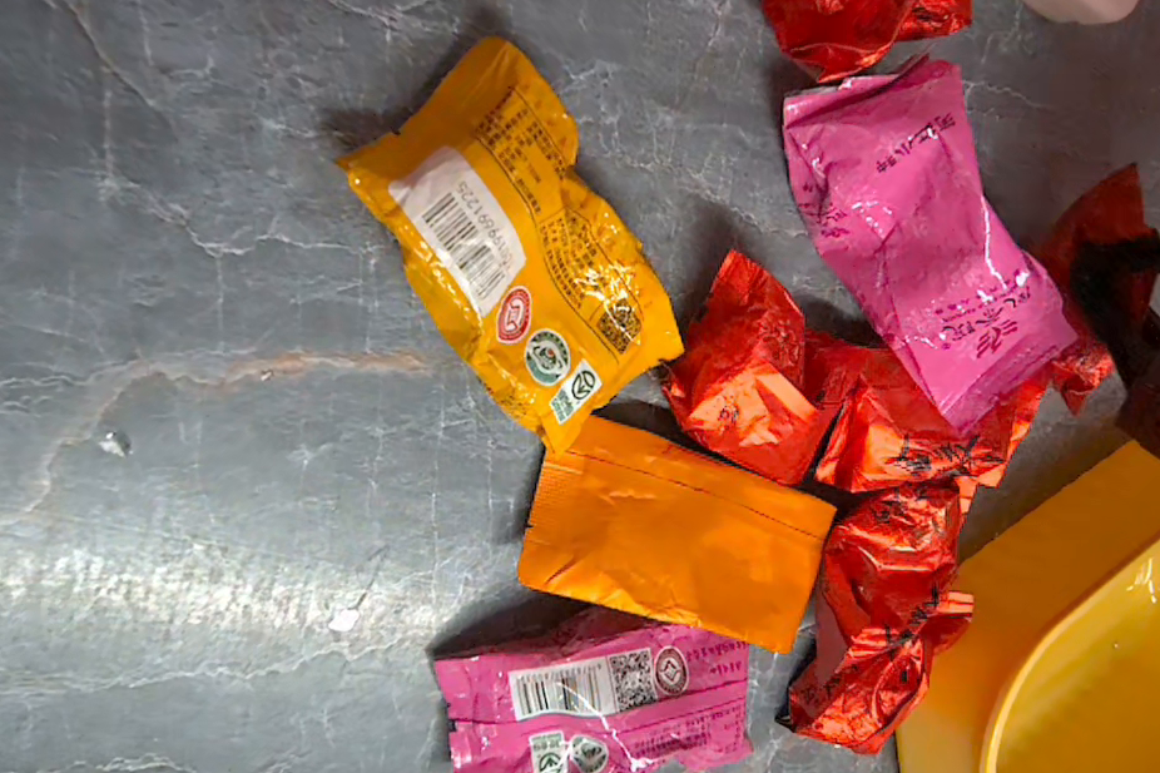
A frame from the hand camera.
[INFO] the yellow barcode packet at x=529, y=274 or the pink printed packet at x=955, y=296 in front: the yellow barcode packet
[INFO] the yellow barcode packet at x=529, y=274 estimated length: 9.2 cm
[INFO] object width the yellow barcode packet at x=529, y=274: 5.6 cm
